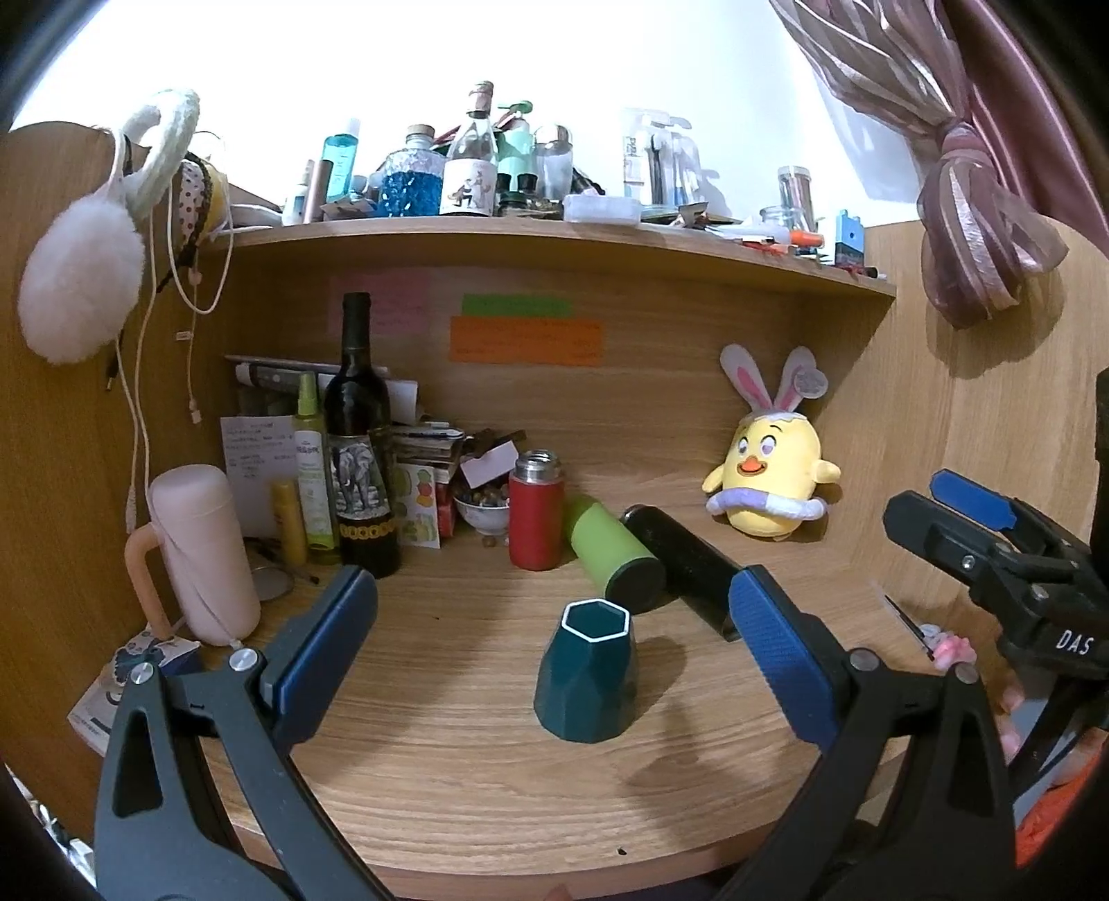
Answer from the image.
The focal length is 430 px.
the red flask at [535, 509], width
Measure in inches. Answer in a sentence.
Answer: The red flask at [535, 509] has a width of 2 inches.
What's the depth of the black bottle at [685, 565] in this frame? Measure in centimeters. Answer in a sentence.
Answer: The distance between the lens and the black bottle at [685, 565] is 39 centimeters.
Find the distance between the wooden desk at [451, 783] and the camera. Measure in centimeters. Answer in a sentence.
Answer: The wooden desk at [451, 783] is at a depth of 20 centimeters.
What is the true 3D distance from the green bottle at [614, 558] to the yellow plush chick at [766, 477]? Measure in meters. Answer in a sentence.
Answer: The real-world distance between the green bottle at [614, 558] and the yellow plush chick at [766, 477] is approximately 0.25 meters.
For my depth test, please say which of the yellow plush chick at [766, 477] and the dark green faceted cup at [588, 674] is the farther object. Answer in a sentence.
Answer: Comparing how far the yellow plush chick at [766, 477] and the dark green faceted cup at [588, 674] are from the camera, the farther is the yellow plush chick.
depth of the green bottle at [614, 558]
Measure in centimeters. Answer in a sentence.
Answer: In camera coordinates, the green bottle at [614, 558] has a depth of 39 centimeters.
